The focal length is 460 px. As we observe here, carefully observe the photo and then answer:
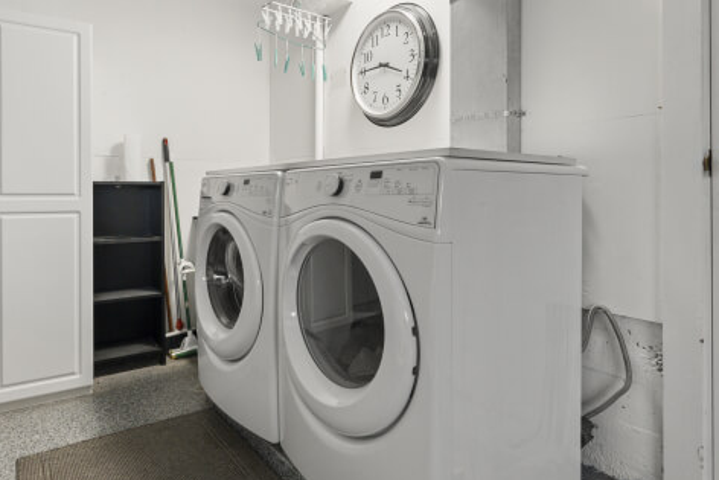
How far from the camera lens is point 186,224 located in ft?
9.89

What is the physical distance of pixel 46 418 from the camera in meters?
1.96

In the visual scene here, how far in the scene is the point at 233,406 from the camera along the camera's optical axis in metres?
1.74

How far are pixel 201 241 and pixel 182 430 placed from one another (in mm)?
788

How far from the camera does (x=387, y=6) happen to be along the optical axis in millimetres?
2357

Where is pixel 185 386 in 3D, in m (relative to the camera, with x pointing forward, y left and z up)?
(2.34, 0.91, -0.75)

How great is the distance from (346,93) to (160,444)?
198 centimetres

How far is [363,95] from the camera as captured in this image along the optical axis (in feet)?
8.10

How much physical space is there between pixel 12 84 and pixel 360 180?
5.86 ft

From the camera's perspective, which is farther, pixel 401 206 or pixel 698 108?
pixel 698 108

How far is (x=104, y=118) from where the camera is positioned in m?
2.65

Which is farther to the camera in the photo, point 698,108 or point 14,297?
point 14,297

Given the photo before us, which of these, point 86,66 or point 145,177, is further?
point 145,177

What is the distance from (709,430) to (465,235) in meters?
0.97

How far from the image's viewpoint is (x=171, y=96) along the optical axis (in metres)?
2.90

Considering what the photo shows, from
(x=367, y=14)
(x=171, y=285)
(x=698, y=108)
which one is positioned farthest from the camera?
(x=171, y=285)

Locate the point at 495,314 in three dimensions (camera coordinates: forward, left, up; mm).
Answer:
(1190, -319, -177)

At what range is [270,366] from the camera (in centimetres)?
155

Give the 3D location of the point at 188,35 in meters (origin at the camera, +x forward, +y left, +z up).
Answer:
(2.95, 1.17, 1.38)

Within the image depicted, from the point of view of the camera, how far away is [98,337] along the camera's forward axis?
266 cm

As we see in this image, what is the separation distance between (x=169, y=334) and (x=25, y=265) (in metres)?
0.98

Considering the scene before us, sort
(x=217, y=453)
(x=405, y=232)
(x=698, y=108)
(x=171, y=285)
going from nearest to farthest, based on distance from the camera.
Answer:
1. (x=405, y=232)
2. (x=698, y=108)
3. (x=217, y=453)
4. (x=171, y=285)

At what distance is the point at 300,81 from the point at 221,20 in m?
0.76
